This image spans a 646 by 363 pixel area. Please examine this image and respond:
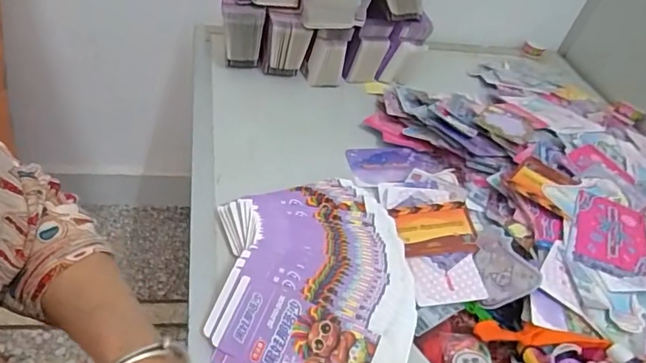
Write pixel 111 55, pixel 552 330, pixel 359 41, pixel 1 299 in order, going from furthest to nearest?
pixel 111 55, pixel 359 41, pixel 552 330, pixel 1 299

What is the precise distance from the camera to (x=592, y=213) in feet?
1.73

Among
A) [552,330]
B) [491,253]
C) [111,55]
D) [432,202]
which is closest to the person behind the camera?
[552,330]

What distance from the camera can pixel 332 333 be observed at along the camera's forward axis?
39.7cm

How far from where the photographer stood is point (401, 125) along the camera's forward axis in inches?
26.10

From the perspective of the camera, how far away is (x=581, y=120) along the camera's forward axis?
0.73 metres

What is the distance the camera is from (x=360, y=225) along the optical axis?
489 millimetres

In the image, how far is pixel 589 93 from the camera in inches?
33.89

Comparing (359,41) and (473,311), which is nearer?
(473,311)

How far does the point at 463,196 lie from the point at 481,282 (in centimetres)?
10.8

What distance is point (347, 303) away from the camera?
416mm

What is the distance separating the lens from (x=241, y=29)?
67.5 centimetres

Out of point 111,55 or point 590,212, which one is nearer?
point 590,212

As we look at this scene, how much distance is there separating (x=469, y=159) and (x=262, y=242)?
0.28 meters

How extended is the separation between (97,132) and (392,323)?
3.536 feet

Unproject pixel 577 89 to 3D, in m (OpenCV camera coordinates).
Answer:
(0.392, -0.144, 0.871)

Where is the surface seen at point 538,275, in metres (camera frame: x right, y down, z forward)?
(0.180, 0.081, 0.457)

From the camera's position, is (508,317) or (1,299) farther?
(508,317)

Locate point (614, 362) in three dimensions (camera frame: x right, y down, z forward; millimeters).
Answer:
(220, 140, 421)

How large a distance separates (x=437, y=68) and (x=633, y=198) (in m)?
0.38

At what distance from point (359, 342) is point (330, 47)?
436mm

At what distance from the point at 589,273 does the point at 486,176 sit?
155 millimetres

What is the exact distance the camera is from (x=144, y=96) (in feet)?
3.89
